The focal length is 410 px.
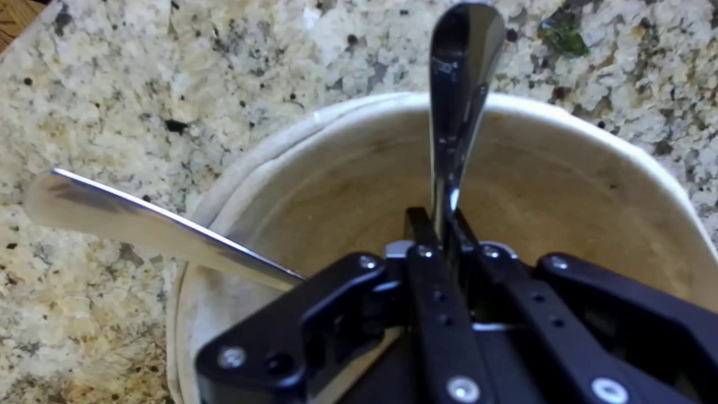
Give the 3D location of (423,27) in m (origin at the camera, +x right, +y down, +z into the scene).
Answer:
(0.029, -0.083, 0.196)

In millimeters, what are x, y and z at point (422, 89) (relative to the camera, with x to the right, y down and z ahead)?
(30, -56, 202)

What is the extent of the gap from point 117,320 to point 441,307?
0.211 meters

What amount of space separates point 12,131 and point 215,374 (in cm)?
20.4

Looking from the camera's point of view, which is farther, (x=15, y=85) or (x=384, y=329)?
(x=15, y=85)

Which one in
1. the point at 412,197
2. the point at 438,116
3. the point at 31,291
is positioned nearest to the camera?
the point at 438,116

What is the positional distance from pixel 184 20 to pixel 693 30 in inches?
9.61

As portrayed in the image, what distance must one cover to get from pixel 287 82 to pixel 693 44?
0.652ft

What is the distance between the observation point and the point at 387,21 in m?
0.195

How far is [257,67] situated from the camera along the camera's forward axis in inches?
7.85

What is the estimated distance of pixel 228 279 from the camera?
0.165 m

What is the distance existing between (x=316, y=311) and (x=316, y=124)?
0.232 ft

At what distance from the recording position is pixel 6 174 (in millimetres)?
210

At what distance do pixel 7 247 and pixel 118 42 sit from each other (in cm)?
12.5

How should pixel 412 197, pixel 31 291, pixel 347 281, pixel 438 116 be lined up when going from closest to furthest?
pixel 347 281 < pixel 438 116 < pixel 412 197 < pixel 31 291

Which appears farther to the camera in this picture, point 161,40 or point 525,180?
point 161,40

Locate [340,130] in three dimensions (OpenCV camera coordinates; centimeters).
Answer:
(-0.7, -2.5, 14.0)

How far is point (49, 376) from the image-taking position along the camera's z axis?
0.237 meters

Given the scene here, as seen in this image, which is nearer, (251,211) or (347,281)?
(347,281)

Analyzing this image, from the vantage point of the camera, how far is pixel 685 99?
206mm

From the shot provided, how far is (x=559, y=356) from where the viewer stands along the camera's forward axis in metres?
0.076

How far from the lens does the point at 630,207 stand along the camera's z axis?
141 millimetres

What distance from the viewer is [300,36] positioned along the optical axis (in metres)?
0.196
